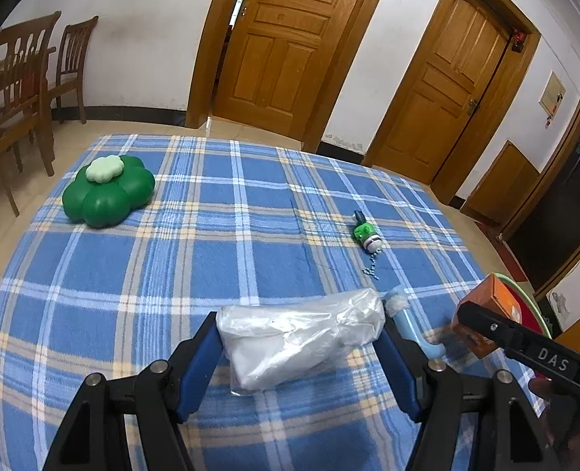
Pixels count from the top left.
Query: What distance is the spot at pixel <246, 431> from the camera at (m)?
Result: ~0.11 m
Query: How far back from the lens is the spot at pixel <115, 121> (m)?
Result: ~1.48 m
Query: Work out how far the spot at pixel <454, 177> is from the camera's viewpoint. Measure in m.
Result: ~1.88 m
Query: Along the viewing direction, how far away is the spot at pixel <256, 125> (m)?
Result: ~1.88 m
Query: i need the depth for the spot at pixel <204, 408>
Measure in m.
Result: ~0.11 m
